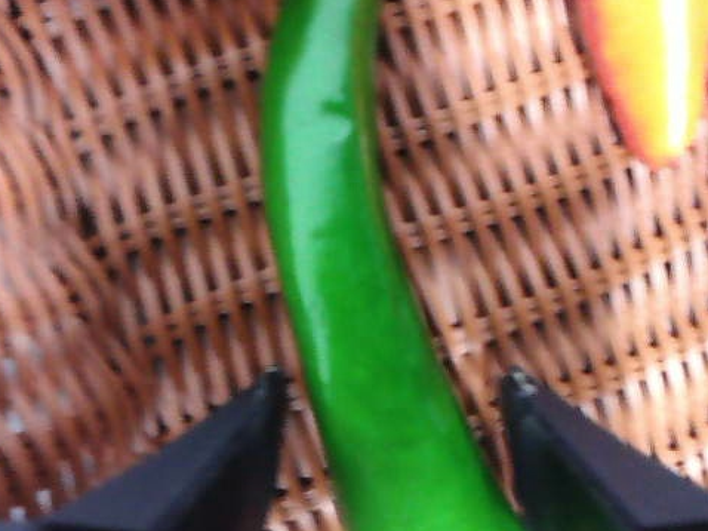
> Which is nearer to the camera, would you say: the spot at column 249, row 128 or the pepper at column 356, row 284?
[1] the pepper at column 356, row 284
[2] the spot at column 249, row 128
[1] the pepper at column 356, row 284
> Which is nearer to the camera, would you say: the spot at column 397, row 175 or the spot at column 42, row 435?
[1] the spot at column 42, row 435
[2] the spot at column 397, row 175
[1] the spot at column 42, row 435
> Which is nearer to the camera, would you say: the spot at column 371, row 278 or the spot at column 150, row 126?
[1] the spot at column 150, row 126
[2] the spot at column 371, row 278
[2] the spot at column 371, row 278
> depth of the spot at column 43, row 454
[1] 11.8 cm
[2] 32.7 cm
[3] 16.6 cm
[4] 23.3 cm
[1] 11.8 cm
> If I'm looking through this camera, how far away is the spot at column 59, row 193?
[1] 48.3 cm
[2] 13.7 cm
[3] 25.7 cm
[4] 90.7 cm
[2] 13.7 cm
